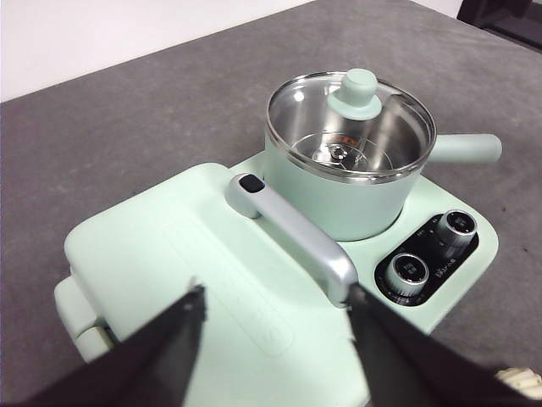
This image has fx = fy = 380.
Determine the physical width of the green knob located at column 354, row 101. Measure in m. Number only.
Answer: 0.04
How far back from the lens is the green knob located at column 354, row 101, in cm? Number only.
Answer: 34
